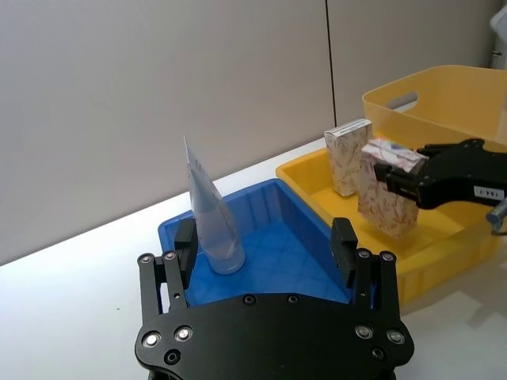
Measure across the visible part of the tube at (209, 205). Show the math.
Actual span ≈ 3.6 cm
Edge pixels: (193, 211), (223, 201)
Apparent span = √((223 − 193)² + (211 − 201)²) = 32 px
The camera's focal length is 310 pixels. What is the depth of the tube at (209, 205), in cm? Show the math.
Depth = focal length × actual span / apparent span = 310 × 3.6 / 32 = 34.9 cm
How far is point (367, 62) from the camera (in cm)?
63.7
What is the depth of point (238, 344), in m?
0.100
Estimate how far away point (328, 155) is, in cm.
46.8
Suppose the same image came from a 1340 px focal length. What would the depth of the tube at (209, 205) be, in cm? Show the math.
Depth = focal length × actual span / apparent span = 1340 × 3.6 / 32 = 150.8 cm
